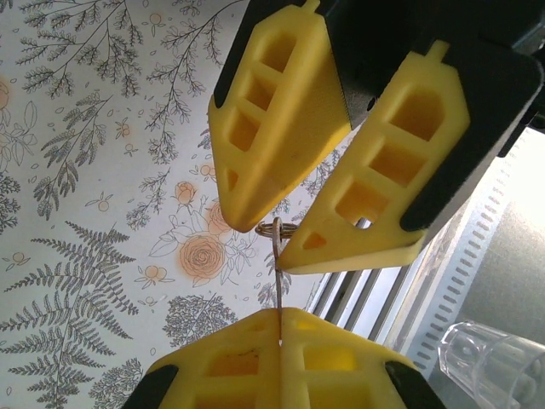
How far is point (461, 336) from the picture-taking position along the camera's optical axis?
0.336 meters

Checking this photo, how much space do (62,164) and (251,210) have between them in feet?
0.752

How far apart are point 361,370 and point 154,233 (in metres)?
0.248

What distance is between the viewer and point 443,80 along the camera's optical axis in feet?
0.227

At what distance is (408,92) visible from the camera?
0.241 ft

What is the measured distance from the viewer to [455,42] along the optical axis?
0.068 metres

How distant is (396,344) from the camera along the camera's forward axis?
34.1 cm

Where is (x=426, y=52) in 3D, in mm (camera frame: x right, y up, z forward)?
(33, 33, 71)

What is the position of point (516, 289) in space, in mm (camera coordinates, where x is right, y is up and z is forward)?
(276, -96, 376)

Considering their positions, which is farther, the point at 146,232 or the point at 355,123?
the point at 146,232

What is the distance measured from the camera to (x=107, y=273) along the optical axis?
273 millimetres

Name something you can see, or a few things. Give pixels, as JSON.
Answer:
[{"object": "key", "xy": [278, 273]}]

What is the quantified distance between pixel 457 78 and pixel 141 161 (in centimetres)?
25.5

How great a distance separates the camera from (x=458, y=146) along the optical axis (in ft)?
0.222

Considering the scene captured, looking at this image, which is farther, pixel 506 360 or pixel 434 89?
pixel 506 360

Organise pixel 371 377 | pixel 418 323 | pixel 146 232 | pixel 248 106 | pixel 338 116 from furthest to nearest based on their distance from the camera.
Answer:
pixel 418 323 > pixel 146 232 > pixel 338 116 > pixel 248 106 > pixel 371 377

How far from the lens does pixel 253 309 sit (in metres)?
0.303

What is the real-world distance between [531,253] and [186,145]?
1.308 ft
